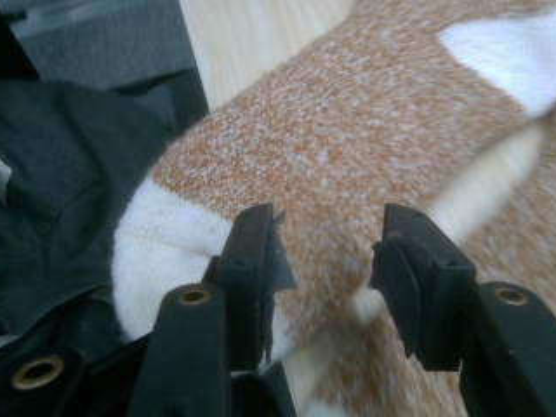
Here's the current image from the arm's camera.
Prompt: Given the point at (431,289) and the point at (541,188), return the one farther from the camera.
(a) the point at (541,188) (b) the point at (431,289)
Response: (a)

Prompt: which one closer to camera, the point at (136,209) or the point at (16,308)?
(a) the point at (16,308) (b) the point at (136,209)
Response: (b)

Prompt: Distance of the point at (315,195) from the lens?
(a) 5 in (b) 9 in
Response: (a)

Prompt: If I'm looking through this camera, how far away is the point at (292,37)?
(a) 13 in (b) 23 in (c) 4 in (d) 7 in
Response: (d)

Prompt: Please tell me the depth of the point at (438,322) as seen from the camera.
(a) 3 in (b) 5 in (c) 9 in
Response: (a)

Prompt: Can you estimate how far the point at (315,195) is from the point at (292,37)? No need to be exact.
Response: 4 in

Prompt: Measure how far the point at (136,209) and the point at (541,188) are from each other.
(a) 12 in (b) 3 in (c) 6 in (d) 2 in
Response: (c)

